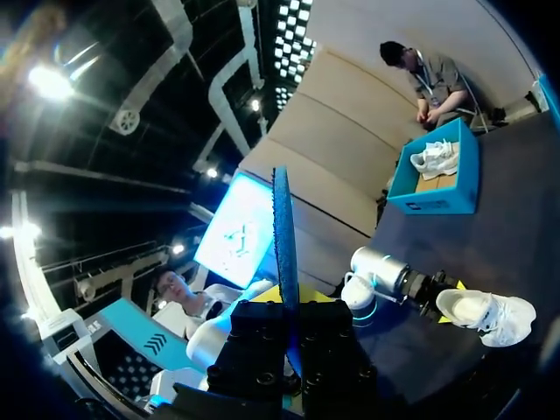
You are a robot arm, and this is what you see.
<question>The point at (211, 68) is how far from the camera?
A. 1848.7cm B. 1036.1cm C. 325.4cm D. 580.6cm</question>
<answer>C. 325.4cm</answer>
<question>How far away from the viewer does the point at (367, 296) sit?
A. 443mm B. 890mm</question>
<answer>A. 443mm</answer>
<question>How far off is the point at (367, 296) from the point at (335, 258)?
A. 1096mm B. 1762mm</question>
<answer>B. 1762mm</answer>
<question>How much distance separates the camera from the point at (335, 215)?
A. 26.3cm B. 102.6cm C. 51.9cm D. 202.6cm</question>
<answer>D. 202.6cm</answer>
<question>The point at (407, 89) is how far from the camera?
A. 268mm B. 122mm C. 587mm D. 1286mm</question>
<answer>D. 1286mm</answer>
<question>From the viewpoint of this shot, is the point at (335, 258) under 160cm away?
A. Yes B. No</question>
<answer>B. No</answer>
